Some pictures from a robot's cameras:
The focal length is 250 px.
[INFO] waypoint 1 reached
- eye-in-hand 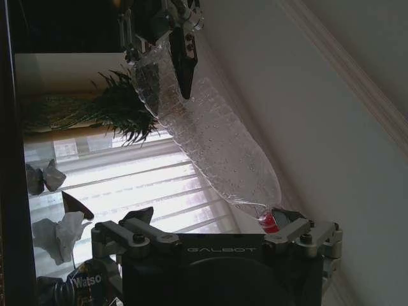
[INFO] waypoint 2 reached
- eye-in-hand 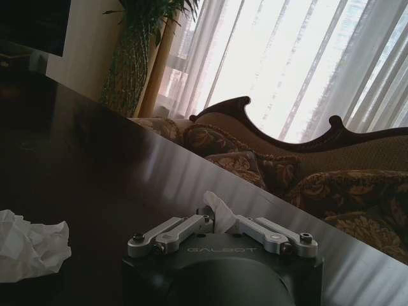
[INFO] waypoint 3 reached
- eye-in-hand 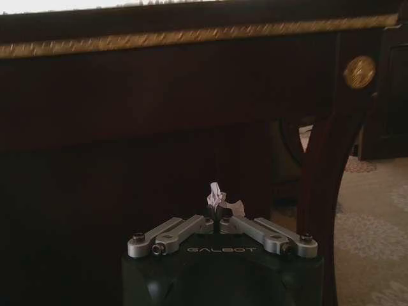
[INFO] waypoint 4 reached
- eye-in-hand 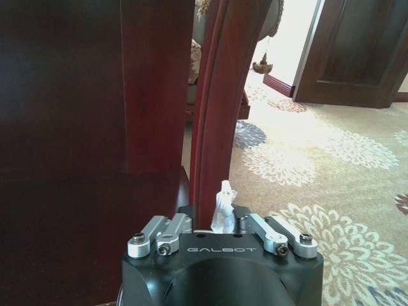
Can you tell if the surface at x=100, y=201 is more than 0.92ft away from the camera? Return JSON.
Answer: {"estimate": true}
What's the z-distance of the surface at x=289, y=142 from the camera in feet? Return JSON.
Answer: {"estimate_ft": 4.2}
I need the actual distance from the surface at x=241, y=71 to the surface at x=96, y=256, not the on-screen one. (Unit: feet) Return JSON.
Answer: {"estimate_ft": 1.6}
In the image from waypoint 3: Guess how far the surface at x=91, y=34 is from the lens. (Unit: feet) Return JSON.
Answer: {"estimate_ft": 0.9}
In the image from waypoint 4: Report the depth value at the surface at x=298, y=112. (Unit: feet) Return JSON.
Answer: {"estimate_ft": 5.7}
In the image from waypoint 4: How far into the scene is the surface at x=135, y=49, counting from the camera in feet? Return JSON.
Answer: {"estimate_ft": 2.1}
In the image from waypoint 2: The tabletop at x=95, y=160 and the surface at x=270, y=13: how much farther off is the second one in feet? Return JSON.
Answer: {"estimate_ft": 5.7}
